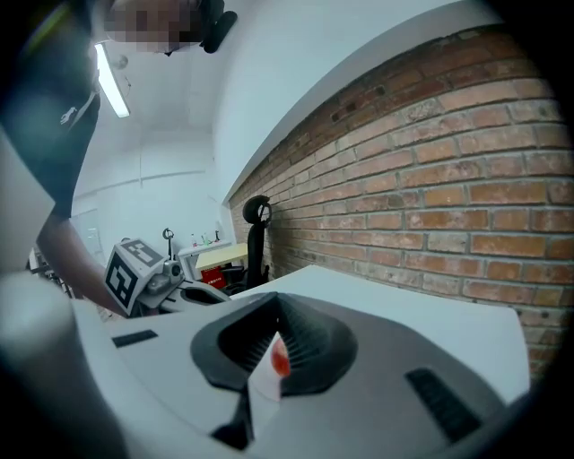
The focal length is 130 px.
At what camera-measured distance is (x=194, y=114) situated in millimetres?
1645

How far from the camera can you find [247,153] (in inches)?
31.95

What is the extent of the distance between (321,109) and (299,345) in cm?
68.8

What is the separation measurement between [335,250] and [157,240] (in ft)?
7.728

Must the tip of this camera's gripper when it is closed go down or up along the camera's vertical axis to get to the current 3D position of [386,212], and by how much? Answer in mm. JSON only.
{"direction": "up", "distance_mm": 103}

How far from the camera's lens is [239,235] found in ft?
6.524

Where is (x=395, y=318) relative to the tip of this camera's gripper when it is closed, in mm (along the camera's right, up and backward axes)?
(278, -166, -130)

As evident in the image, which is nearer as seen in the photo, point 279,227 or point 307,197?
point 307,197

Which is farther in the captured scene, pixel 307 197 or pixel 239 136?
pixel 239 136

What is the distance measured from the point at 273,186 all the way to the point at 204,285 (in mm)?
784

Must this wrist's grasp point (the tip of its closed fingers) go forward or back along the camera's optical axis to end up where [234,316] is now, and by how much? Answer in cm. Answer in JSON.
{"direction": "back", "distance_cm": 3.6}

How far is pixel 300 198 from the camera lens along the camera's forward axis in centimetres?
68.1

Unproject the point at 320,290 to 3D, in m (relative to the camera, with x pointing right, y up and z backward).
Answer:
(0.133, -0.220, -0.451)

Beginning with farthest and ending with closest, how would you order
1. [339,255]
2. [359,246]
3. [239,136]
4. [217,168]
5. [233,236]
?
1. [233,236]
2. [217,168]
3. [239,136]
4. [339,255]
5. [359,246]

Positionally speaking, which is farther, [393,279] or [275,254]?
[275,254]

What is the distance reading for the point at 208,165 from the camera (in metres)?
2.106

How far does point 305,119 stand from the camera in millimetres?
522

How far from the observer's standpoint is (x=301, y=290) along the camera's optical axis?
47.1cm

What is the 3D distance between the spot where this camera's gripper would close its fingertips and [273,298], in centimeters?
0.6

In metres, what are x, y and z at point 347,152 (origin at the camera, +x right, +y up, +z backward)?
(0.225, 0.266, -0.414)

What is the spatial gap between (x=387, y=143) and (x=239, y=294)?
28.24 inches

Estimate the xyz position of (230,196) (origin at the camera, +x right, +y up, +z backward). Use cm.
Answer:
(-73.2, 44.4, -179.5)

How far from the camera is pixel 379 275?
39.3 cm

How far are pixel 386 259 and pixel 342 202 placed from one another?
9.95 inches

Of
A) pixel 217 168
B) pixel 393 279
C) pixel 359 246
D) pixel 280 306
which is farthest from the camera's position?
pixel 217 168

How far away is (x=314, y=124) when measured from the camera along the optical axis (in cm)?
49.2

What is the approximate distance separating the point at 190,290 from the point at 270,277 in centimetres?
108.2
